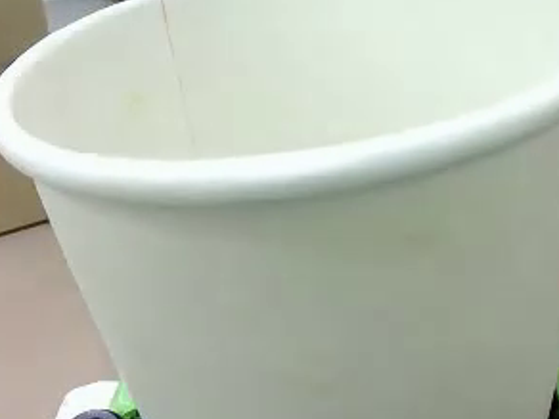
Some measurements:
The spot at pixel 301,366 appears at a camera distance of 7.6 cm.
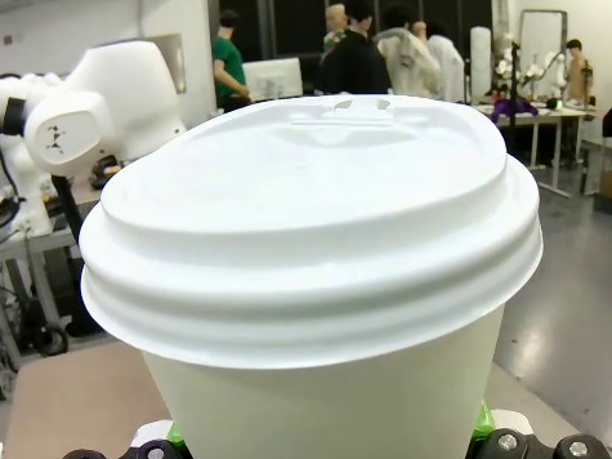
The spot at pixel 537,156 appears at a camera distance of 497.9 cm.
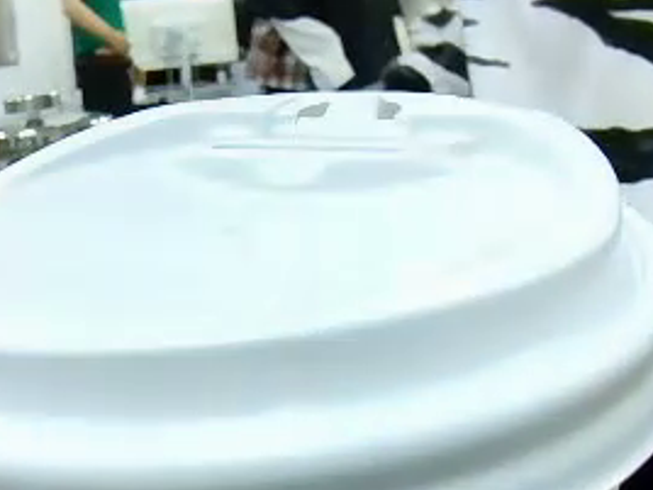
The spot at pixel 32,74 appears at a camera distance of 608.8 cm.
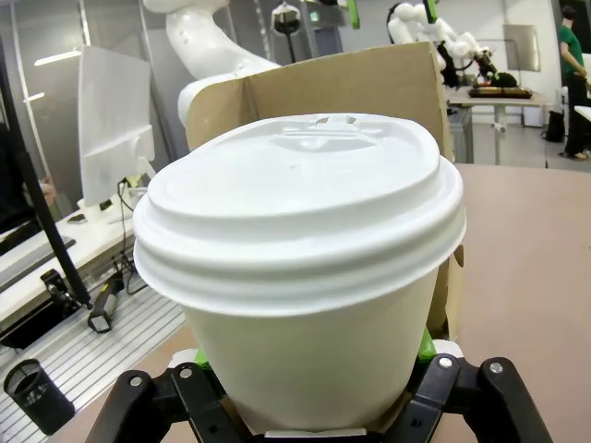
The spot at pixel 188,333 appears at a camera distance of 33.3 cm.
